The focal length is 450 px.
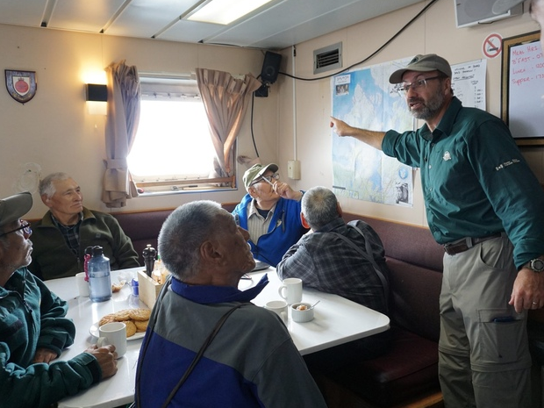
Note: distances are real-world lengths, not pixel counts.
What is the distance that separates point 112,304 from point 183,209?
1104 millimetres

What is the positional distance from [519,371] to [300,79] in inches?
122

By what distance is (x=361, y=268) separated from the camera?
7.30 feet

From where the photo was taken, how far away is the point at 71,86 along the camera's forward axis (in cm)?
381

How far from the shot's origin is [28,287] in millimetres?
1836

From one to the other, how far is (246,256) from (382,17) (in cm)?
255

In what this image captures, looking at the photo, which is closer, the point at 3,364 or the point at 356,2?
the point at 3,364

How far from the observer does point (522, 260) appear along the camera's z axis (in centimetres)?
177

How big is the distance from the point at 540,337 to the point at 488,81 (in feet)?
4.64

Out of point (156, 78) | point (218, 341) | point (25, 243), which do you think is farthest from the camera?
point (156, 78)

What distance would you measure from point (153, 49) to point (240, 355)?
355 cm

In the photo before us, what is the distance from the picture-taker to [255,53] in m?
4.49

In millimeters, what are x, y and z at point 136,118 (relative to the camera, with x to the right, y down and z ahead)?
(-1181, -752, 3966)

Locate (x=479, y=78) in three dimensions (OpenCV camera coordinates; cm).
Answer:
(121, -73, 254)

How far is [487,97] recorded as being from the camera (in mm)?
2506

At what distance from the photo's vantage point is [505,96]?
94.2 inches

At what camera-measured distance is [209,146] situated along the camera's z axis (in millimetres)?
4557

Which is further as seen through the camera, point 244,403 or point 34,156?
point 34,156

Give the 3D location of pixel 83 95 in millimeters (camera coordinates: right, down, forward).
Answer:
(-1586, -920, 3856)

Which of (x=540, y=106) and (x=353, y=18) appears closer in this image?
(x=540, y=106)

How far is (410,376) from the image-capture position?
213cm

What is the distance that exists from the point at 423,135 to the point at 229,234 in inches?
58.3

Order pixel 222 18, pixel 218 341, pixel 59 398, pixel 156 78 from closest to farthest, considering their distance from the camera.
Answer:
pixel 218 341
pixel 59 398
pixel 222 18
pixel 156 78
